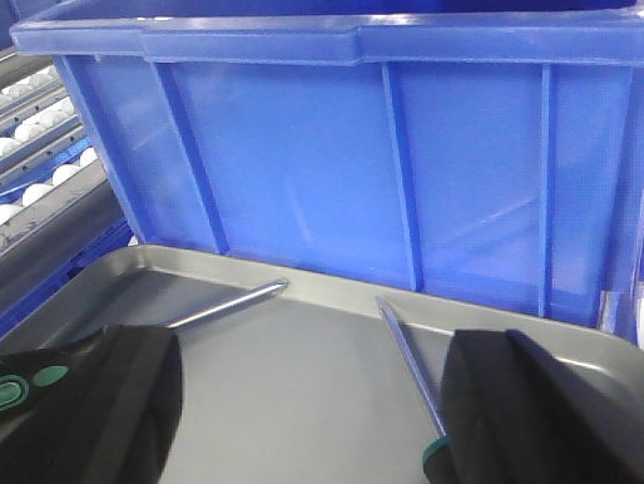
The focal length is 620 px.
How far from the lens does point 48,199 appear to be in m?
0.504

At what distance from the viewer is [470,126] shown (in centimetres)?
26.6

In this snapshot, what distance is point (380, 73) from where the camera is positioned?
0.268m

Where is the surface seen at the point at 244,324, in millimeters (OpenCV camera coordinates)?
(-45, 48, 368)

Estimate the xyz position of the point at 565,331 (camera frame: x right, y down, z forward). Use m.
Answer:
(0.117, 0.043, 0.301)

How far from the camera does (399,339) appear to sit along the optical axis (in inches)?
12.97

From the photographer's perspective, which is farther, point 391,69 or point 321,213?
point 321,213

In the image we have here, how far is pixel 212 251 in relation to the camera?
1.371 feet

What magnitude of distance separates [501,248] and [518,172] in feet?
0.152

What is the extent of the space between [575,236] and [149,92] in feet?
0.777

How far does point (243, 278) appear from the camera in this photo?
395 millimetres

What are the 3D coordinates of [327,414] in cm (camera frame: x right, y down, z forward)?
(0.3, 8.3, 30.5)

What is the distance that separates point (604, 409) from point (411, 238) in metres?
0.236

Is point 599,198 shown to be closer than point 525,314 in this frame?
Yes

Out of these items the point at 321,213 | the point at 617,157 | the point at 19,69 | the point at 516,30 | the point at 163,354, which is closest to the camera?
the point at 163,354

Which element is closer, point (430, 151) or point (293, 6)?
point (430, 151)

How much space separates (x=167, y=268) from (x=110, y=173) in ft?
0.245

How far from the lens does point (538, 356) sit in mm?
101

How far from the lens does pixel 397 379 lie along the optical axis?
314mm

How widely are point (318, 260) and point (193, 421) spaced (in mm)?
115

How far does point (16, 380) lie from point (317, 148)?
0.197m

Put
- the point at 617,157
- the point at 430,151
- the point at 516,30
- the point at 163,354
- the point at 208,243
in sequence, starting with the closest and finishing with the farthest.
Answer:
1. the point at 163,354
2. the point at 516,30
3. the point at 617,157
4. the point at 430,151
5. the point at 208,243

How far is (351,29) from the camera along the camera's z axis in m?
0.252
